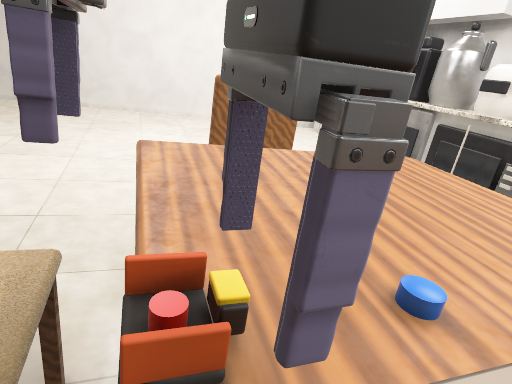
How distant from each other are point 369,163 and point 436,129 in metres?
4.231

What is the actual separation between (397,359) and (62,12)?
497mm

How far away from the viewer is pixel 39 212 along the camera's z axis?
6.516 feet

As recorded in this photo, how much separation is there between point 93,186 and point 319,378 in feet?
8.244

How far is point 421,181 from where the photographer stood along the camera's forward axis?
3.380ft

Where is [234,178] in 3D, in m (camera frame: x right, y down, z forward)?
(-0.015, -0.010, 0.234)

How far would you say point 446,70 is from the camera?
357.1cm

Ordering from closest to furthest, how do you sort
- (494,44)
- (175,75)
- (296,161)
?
(296,161) → (494,44) → (175,75)

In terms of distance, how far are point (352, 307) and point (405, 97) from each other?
0.345 m

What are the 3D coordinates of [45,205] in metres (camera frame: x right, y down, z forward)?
(-1.341, 0.086, 2.077)

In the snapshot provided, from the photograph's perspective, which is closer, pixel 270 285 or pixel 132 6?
pixel 270 285

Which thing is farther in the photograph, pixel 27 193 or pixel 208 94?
pixel 208 94

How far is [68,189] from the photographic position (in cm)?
234.3

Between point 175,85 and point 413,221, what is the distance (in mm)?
5476

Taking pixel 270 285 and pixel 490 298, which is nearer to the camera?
pixel 270 285

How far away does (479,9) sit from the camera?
382.3 centimetres

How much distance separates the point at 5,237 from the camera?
1.701 m

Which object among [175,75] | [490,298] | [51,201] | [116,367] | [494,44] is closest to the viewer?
[490,298]

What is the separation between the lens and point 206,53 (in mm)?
5515

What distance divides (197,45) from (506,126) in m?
4.466

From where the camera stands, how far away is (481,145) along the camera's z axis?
3252 mm

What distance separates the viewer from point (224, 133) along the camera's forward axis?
1.551m

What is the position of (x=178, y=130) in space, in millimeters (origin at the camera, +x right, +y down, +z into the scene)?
(-1109, -880, 4664)
